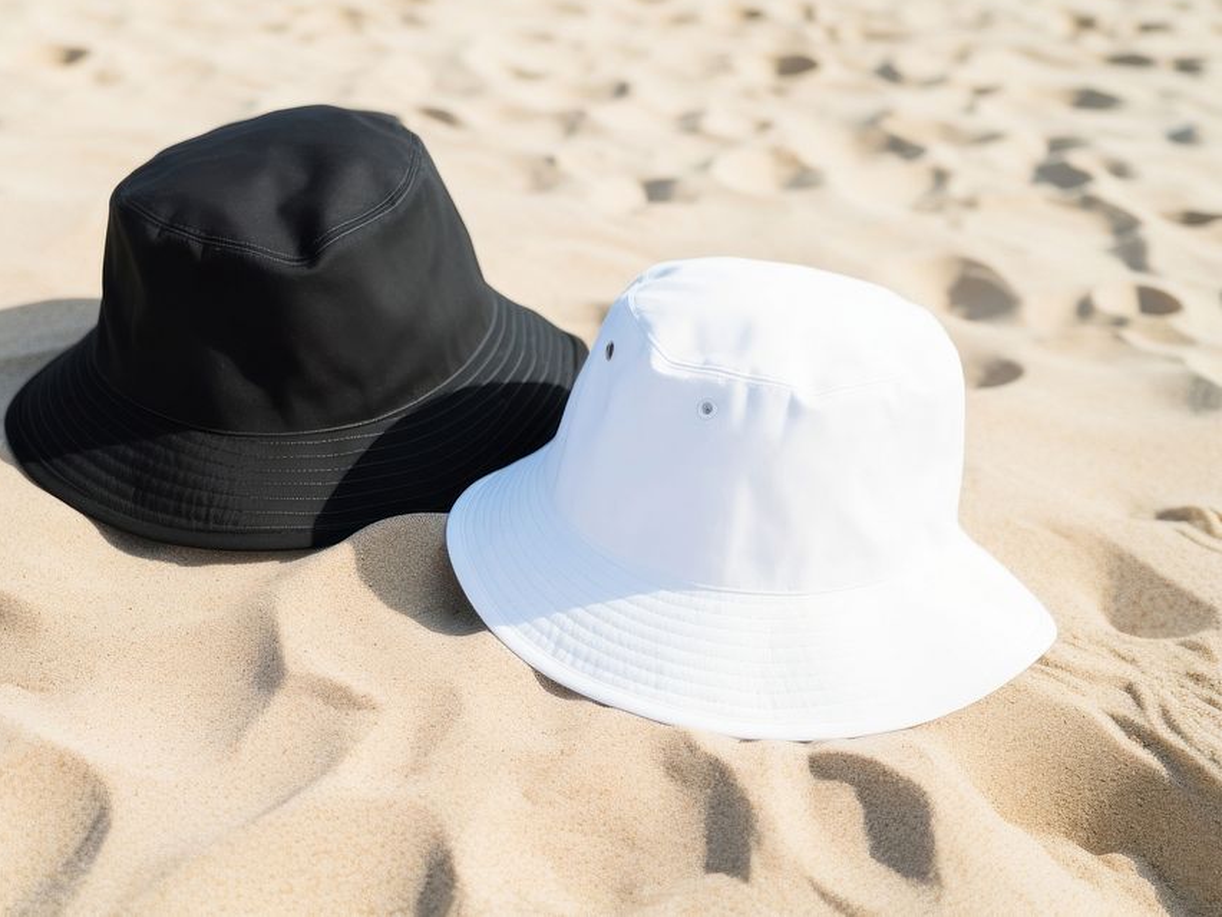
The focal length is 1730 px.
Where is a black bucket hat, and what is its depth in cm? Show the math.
Pixel: (290, 343)
Endpoints: (6, 421), (527, 309)
Size in the image = sqrt((527 - 6)^2 + (421 - 309)^2) = 533 px
True size ≈ 30.3 cm
Depth = focal length * true size / size in the image = 1730 * 30.3 / 533 = 98.3 cm
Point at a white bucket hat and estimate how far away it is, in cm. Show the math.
Pixel: (752, 517)
Endpoints: (476, 482), (1049, 616)
Size in the image = sqrt((1049 - 476)^2 + (616 - 482)^2) = 588 px
True size ≈ 29.3 cm
Depth = focal length * true size / size in the image = 1730 * 29.3 / 588 = 86.2 cm
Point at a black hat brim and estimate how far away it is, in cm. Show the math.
Pixel: (299, 464)
Endpoints: (32, 477), (557, 416)
Size in the image = sqrt((557 - 32)^2 + (477 - 416)^2) = 529 px
True size ≈ 30.5 cm
Depth = focal length * true size / size in the image = 1730 * 30.5 / 529 = 99.7 cm
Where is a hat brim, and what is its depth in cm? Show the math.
Pixel: (735, 629)
Endpoints: (459, 577), (1019, 672)
Size in the image = sqrt((1019 - 459)^2 + (672 - 577)^2) = 568 px
True size ≈ 28.4 cm
Depth = focal length * true size / size in the image = 1730 * 28.4 / 568 = 86.5 cm
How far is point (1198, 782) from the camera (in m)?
0.841
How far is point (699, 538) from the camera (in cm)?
86.2
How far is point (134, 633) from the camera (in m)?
0.924
